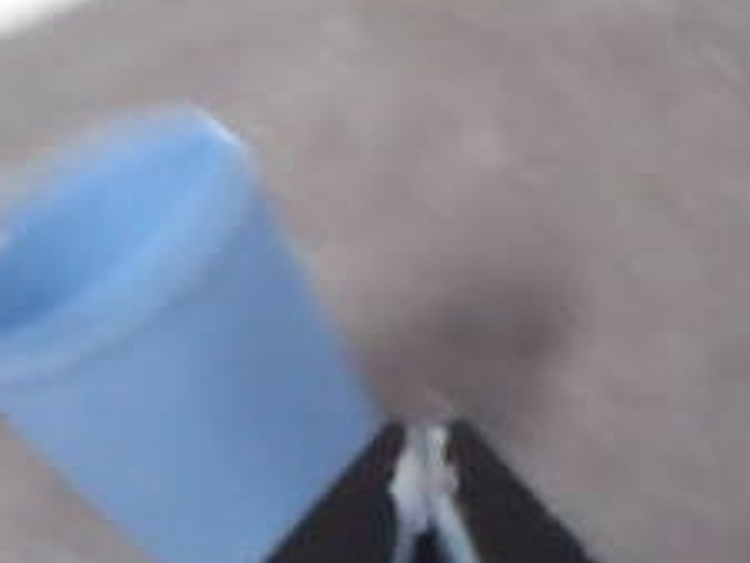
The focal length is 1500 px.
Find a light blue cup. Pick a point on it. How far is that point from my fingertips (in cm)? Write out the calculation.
Where the fingertips would meet: at (425, 458), depth ≈ 13.4 cm
Light blue cup: at (138, 324), depth ≈ 30.2 cm
Forward = object depth - fingertip depth = 30.2 - 13.4 = 16.8 cm
Right of the fingertips ≈ -5.8 cm
Down from the fingertips ≈ 0.6 cm
Total distance = √(forward² + right² + down²) = √(16.8² + (-5.8)² + 0.6²) = 17.8 cm
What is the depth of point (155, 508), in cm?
32.8
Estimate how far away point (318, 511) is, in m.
0.11
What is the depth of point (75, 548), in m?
0.43
